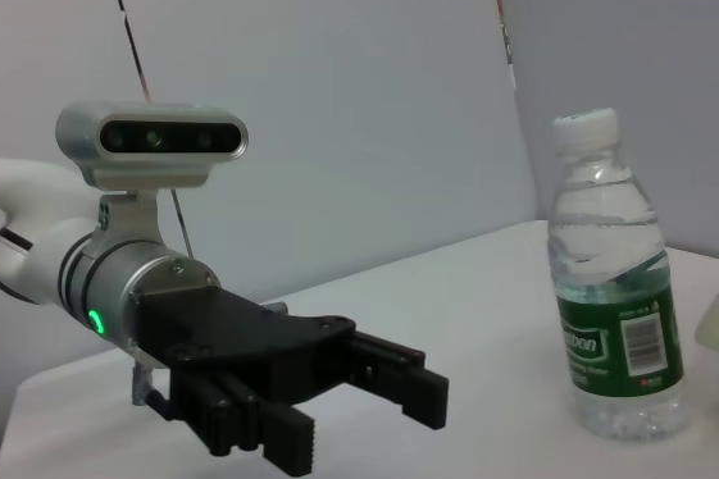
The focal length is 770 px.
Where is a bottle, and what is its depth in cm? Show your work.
Pixel: (606, 245)
Opposite edges: (581, 112), (641, 440)
Span in the image = sqrt((641 - 581)**2 + (440 - 112)**2) = 333 px
Real span ~ 17.7 cm
Depth = focal length * real span / span in the image = 770 * 17.7 / 333 = 40.9 cm
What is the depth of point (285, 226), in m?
0.84
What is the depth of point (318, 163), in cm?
84.1
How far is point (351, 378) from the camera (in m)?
0.36
